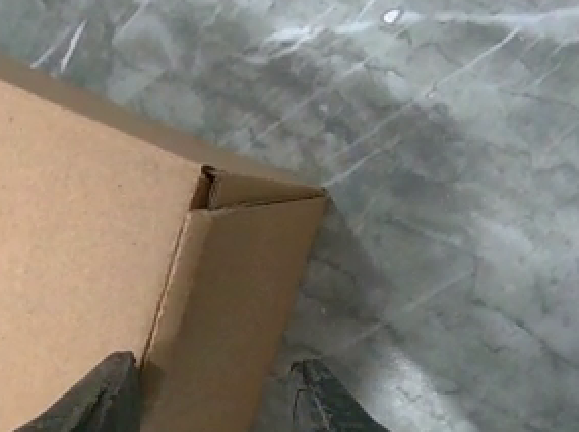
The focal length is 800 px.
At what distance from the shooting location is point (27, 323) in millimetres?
160

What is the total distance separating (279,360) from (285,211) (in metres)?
0.044

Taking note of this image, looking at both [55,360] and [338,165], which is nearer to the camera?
[55,360]

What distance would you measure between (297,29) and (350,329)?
0.229 feet

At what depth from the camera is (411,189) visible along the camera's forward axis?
0.171m

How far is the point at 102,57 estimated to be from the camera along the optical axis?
0.742 feet

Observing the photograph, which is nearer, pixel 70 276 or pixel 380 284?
pixel 70 276

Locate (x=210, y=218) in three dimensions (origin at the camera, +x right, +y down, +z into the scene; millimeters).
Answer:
(-14, 1, 142)

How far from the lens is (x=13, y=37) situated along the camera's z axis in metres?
0.249

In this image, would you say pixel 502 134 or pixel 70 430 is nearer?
pixel 70 430

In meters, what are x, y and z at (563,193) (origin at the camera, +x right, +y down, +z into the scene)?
(0.051, -0.004, 0.153)

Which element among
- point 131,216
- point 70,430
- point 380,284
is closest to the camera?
point 70,430

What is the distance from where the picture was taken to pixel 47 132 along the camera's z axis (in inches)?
6.18

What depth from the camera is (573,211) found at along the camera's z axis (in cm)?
15.2

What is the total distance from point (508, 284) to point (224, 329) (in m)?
0.057

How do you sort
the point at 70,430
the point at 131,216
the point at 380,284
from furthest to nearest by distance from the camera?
the point at 380,284, the point at 131,216, the point at 70,430

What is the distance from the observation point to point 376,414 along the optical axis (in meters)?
0.175

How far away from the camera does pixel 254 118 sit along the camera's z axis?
0.195m

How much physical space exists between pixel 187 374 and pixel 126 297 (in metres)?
0.020

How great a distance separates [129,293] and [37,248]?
0.024 meters

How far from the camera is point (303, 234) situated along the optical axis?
0.178 meters

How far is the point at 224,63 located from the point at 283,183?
51 mm

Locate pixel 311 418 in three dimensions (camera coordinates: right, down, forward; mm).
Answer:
(3, 30, 116)
